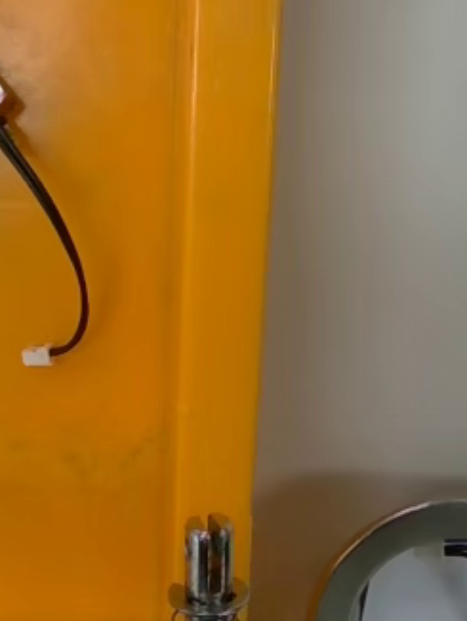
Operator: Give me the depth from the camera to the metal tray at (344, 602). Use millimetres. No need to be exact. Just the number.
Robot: 200
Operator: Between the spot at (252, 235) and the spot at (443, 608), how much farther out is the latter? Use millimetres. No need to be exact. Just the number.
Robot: 89
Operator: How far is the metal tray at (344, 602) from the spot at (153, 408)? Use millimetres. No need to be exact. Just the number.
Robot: 76
